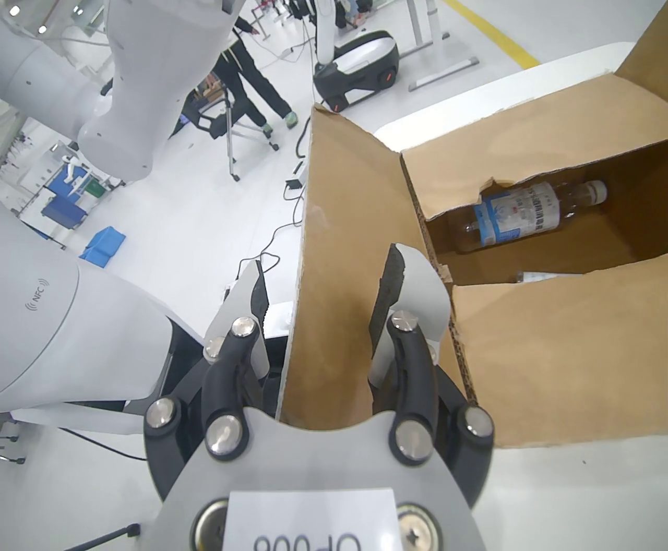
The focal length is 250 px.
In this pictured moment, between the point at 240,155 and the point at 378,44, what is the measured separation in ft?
5.40

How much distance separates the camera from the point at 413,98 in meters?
1.73

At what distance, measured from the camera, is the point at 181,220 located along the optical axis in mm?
2474

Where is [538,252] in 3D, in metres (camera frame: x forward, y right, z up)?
(0.308, 0.276, 0.017)

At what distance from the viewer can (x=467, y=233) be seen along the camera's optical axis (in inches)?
12.84

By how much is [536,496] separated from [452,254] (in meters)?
0.28

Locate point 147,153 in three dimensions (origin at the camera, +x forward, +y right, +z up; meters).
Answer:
(0.354, -0.259, 0.165)

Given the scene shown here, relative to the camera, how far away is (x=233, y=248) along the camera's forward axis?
182.2 cm

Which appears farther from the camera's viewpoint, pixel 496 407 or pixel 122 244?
pixel 122 244

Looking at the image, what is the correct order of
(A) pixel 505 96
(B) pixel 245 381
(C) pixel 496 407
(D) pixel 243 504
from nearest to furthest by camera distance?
(D) pixel 243 504 → (B) pixel 245 381 → (C) pixel 496 407 → (A) pixel 505 96

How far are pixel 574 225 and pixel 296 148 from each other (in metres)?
2.15

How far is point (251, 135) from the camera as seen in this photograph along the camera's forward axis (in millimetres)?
2665

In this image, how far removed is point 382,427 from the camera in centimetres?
5.9

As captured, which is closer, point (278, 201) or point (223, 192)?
point (278, 201)

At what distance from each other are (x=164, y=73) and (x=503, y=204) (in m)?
0.41

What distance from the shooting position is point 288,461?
0.05 meters

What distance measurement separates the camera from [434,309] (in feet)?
0.29

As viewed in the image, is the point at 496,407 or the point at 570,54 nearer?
the point at 496,407

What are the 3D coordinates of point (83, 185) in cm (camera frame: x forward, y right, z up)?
(407.2, -413.8, 138.8)

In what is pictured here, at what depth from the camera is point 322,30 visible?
1753 millimetres

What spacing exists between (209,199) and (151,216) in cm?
102.2

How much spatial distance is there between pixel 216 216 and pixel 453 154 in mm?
2254

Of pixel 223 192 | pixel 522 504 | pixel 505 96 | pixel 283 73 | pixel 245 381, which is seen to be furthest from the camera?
pixel 283 73
